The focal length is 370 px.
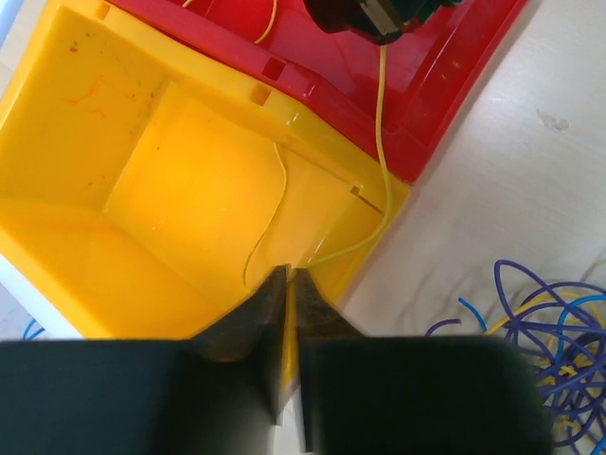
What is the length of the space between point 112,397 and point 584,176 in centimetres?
20.2

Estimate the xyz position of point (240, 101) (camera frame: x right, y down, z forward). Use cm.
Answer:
(-2.4, -4.8, 13.6)

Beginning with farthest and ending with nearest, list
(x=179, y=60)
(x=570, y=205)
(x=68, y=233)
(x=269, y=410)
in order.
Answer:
(x=68, y=233) → (x=570, y=205) → (x=179, y=60) → (x=269, y=410)

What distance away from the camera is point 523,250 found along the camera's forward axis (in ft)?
0.57

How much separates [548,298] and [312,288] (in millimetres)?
120

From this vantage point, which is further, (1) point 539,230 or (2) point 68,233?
(2) point 68,233

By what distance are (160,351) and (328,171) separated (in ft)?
0.57

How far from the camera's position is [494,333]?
0.573 feet

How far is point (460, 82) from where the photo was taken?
15.4 centimetres

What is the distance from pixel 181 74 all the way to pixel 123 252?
0.11 m

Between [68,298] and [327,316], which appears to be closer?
[327,316]

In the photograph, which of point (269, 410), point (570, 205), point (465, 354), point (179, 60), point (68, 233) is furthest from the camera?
point (68, 233)

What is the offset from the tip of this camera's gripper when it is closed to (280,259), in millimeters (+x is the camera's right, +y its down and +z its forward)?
(-8, -2, 58)

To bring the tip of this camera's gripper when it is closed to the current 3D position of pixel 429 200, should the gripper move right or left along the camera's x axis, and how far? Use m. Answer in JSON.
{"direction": "right", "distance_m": 0.068}

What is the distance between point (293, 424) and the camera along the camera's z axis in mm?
205

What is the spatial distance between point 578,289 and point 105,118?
25.7cm

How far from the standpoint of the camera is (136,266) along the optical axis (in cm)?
20.7

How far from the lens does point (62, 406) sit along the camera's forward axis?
0.101ft

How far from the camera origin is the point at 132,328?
0.15 meters

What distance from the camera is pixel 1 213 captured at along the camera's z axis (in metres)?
0.17

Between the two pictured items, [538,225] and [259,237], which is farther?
[259,237]

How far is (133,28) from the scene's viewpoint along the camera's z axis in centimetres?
15.1

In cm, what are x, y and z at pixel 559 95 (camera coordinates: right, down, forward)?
(11.9, -6.4, 17.2)

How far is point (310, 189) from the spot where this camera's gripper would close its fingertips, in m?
0.07

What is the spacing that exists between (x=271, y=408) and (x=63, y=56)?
0.607 feet

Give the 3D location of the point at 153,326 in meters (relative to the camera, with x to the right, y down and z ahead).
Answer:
(-0.068, 0.042, 0.164)

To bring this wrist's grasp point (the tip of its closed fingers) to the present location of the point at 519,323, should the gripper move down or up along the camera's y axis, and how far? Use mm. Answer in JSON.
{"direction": "down", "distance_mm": 25}
